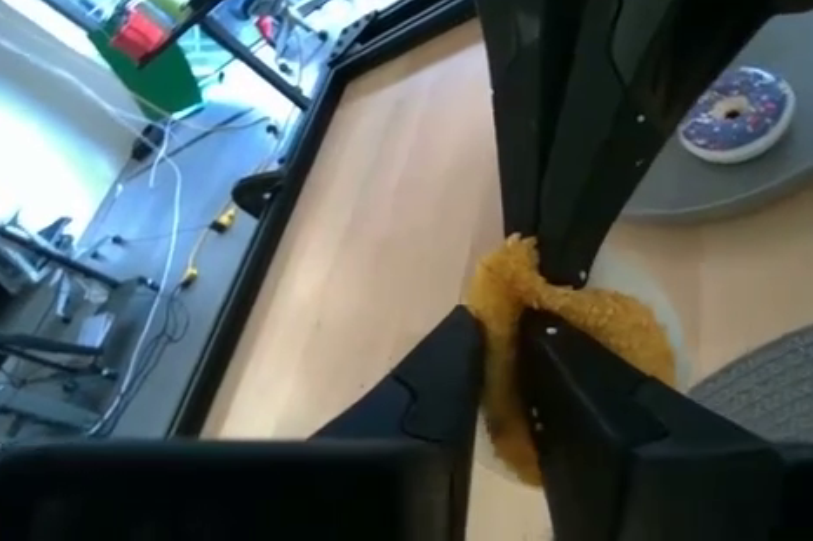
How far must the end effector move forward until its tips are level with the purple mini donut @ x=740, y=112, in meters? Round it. 0.17
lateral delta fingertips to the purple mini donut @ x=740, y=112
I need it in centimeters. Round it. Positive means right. +12
